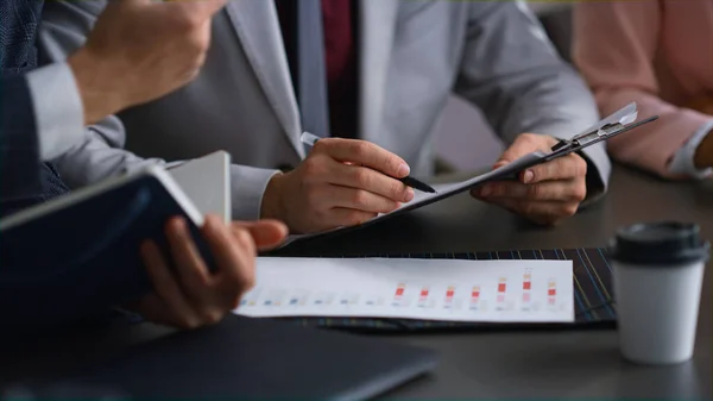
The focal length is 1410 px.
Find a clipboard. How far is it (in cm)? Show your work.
Pixel: (510, 170)
Endpoints: (282, 245), (656, 117)
Apparent size = √((656 − 282)² + (245 − 117)²) = 395 px
Actual size ≈ 36.4 cm
Depth = focal length × actual size / apparent size = 1410 × 36.4 / 395 = 129.9 cm
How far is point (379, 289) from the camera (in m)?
1.180
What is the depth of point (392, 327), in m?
1.101
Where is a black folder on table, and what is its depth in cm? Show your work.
Pixel: (582, 279)
Endpoints: (285, 319), (611, 281)
Apparent size = √((611 − 285)² + (319 − 281)²) = 328 px
Actual size ≈ 26.7 cm
Depth = focal length × actual size / apparent size = 1410 × 26.7 / 328 = 114.8 cm
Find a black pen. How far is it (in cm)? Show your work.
Pixel: (404, 180)
Endpoints: (302, 136), (434, 192)
Apparent size = √((434 − 302)² + (192 − 136)²) = 143 px
Actual size ≈ 13.9 cm
Depth = focal length × actual size / apparent size = 1410 × 13.9 / 143 = 137.1 cm
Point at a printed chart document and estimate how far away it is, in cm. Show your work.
Pixel: (412, 290)
Endpoints: (253, 288), (572, 290)
Apparent size = √((572 − 253)² + (290 − 288)²) = 319 px
Actual size ≈ 26.4 cm
Depth = focal length × actual size / apparent size = 1410 × 26.4 / 319 = 116.7 cm
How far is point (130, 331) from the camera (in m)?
1.098
